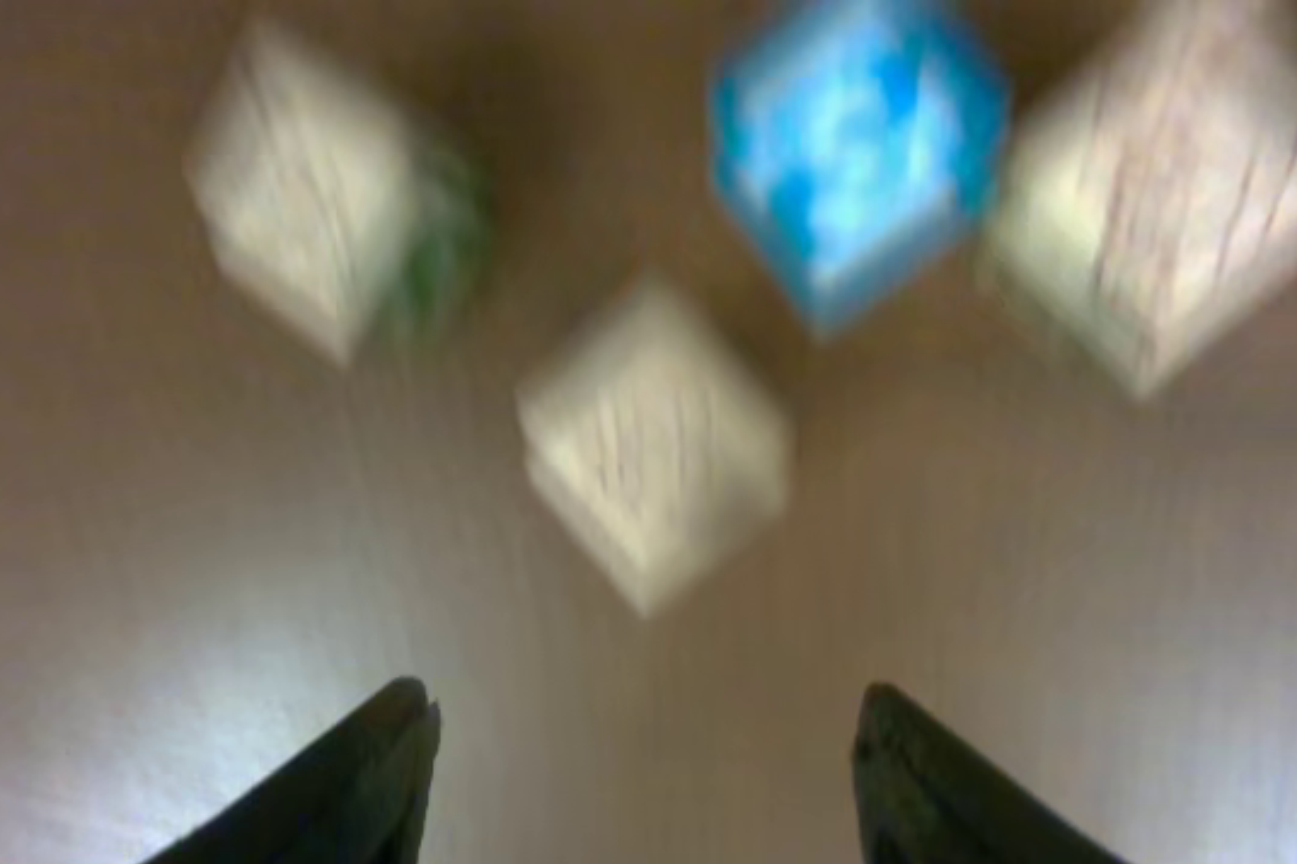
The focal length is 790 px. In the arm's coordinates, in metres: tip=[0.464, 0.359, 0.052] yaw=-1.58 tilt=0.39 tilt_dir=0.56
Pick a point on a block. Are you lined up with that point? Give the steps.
Block: at (654, 424)
Spot straight below the gripper: (705, 587)
Gap right in the picture ~ -0.003 m
Gap up in the picture ~ 0.034 m
Picture right, in the arm's axes = (cos(yaw), sin(yaw)) = (cos(-1.58), sin(-1.58)) = (-0.009, -1.000)
Picture up, in the arm's axes = (-sin(yaw), cos(yaw)) = (1.000, -0.009)
Move = gap right * picture right + gap up * picture up = -0.003 * (-0.009, -1.000) + 0.034 * (1.000, -0.009) = (0.034, 0.003) m
New position = tip + move = (0.464, 0.359) + (0.034, 0.003) = (0.498, 0.362) m
Distance to move = sqrt(0.034**2 + 0.003**2) = 0.034 m
Lined up (within 0.02 m)? 0.034 >= 0.02, so no
